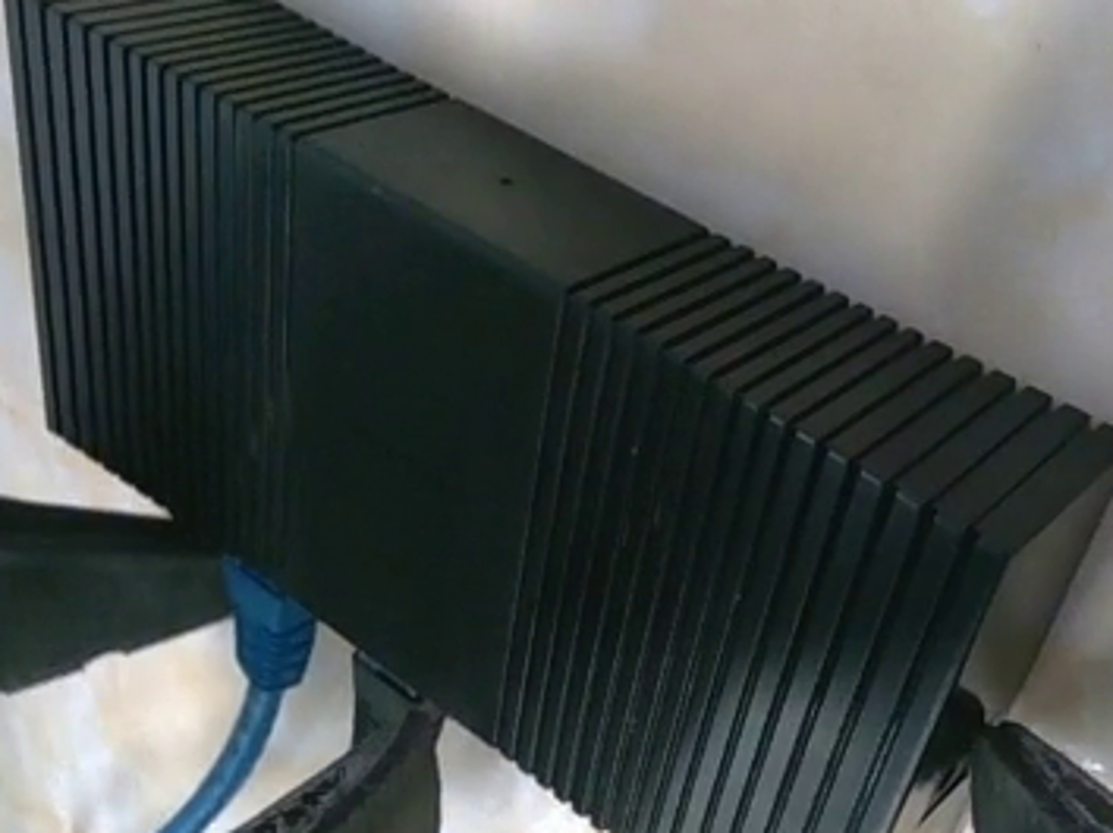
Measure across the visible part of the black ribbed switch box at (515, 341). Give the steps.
Real size ≈ 6.4 cm
Endpoints: (360, 644), (600, 177)
Apparent size = √((600 - 360)² + (644 - 177)²) = 525 px
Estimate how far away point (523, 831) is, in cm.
22.1
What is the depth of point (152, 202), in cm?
16.0
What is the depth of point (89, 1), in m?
0.159
